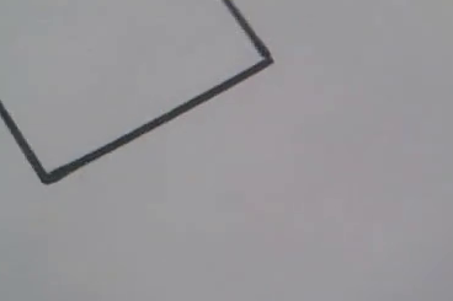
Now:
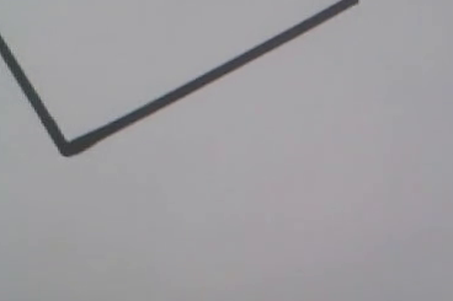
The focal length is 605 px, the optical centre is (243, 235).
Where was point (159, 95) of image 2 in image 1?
[121, 134]
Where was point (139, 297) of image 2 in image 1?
[105, 291]
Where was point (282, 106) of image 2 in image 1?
[217, 142]
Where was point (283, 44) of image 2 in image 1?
[219, 95]
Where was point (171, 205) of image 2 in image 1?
[130, 220]
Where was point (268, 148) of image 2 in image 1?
[207, 175]
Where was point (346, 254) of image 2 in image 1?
[266, 256]
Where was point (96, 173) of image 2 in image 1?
[72, 196]
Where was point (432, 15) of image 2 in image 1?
[335, 71]
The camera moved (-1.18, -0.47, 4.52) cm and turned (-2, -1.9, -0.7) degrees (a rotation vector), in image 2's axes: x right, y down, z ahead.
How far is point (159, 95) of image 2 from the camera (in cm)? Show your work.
Same point in image 1: (121, 134)
Lens distortion: small
Without the rotation = (121, 134) rotated by (2, 1.9, 0.7) degrees = (142, 111)
Shift in x = 142 - 159 = -17 px
Pixels from centre = 142 - 243 = -101 px
Depth = (focal length * move right - pixels from centre * move ahead) / shift = (605 * (-1.18) - (-101) * 4.52) / (-17) = (-713.9 - (-456.52)) / (-17) = -257.38 / (-17) = 15.1 cm
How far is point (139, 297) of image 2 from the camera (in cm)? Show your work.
Same point in image 1: (105, 291)
Lens distortion: small
Without the rotation = (105, 291) rotated by (2, 1.9, 0.7) degrees = (126, 268)
Shift in y = 268 - 297 = -29 px
Pixels from centre = 268 - 235 = 33 px
Depth = (focal length * move down - pixels from centre * move ahead) / shift = (605 * (-0.47) - 33 * 4.52) / (-29) = (-284.35 - 149.16) / (-29) = -433.51 / (-29) = 14.9 cm
